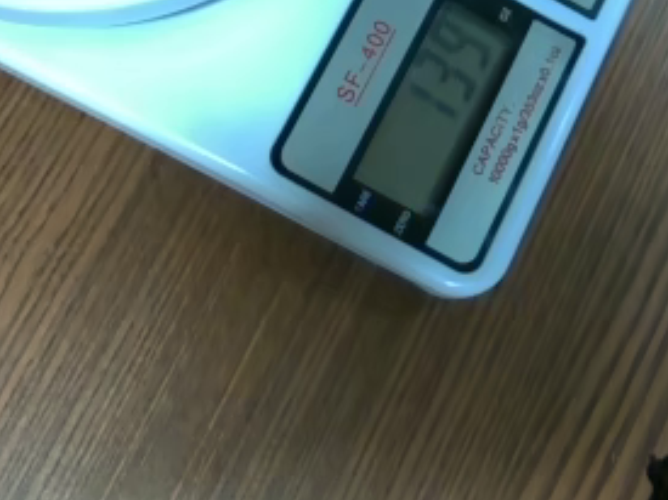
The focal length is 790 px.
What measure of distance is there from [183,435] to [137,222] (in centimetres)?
5.4

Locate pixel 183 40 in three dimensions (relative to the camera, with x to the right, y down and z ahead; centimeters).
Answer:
(-3.5, -4.9, 18.1)

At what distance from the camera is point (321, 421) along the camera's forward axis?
195mm

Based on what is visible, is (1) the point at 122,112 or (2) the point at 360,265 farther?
(2) the point at 360,265

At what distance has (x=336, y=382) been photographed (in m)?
0.197

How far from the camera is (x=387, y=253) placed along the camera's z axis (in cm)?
18.3

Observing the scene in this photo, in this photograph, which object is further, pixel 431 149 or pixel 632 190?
pixel 632 190

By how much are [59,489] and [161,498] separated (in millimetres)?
24

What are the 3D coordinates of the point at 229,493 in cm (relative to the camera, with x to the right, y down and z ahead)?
(-2.5, 5.8, 19.1)

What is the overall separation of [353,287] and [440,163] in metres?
0.039

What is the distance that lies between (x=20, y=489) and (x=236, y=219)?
0.083 m

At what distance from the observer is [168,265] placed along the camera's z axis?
197 mm

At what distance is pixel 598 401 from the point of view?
201 millimetres

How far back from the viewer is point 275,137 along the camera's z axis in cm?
18.1

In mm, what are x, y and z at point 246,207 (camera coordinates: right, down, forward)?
(-23, -11, 201)

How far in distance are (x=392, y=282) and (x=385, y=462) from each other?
0.044 meters

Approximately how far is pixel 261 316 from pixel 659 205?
108 mm

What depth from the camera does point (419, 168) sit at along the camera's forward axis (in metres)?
0.186

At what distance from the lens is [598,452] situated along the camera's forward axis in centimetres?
20.0

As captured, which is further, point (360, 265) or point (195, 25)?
point (360, 265)

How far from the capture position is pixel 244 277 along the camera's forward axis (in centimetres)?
19.8
